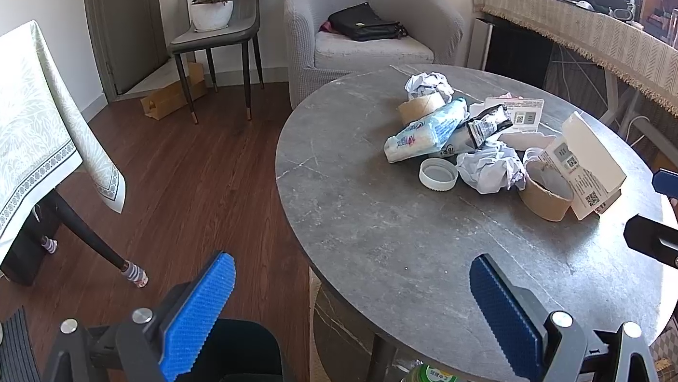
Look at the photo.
In three-dimensional space, how far apart are the white opened box @ column 589, row 165 and the white lid @ column 438, row 175?
About 5.1 inches
Please tell me whether the round grey table @ column 377, row 237 or the potted plant @ column 215, row 10 is farther from the camera.
The potted plant
What's the straight distance from the grey armchair @ column 372, row 52 over to the cardboard tape roll @ column 546, row 196?
About 39.1 inches
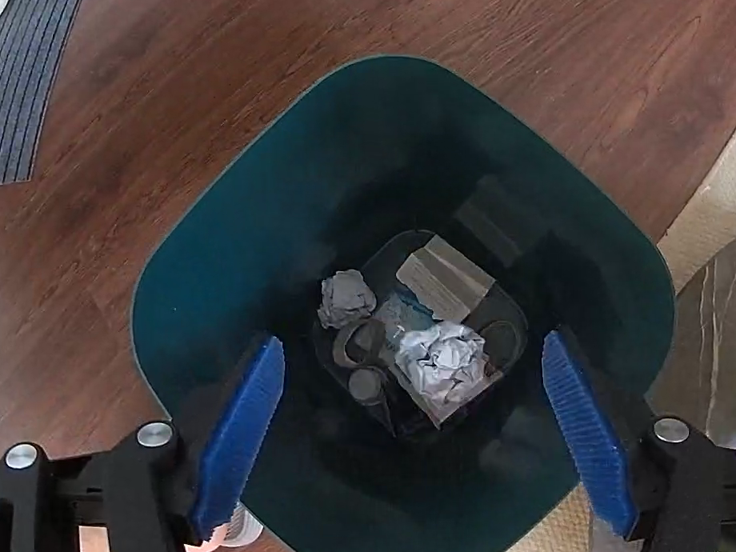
In three-dimensional space, how far apart are the white crumpled paper @ column 446, row 363 and the grey paper ball @ column 347, row 297?
About 4.3 inches
Please tell me whether the dark teal bin @ column 222, row 243 or the mat @ column 14, row 83 is farther from the camera.
The mat
What's the straight distance from the small box @ column 446, row 279 over to the mat @ column 14, row 83?
About 31.0 inches
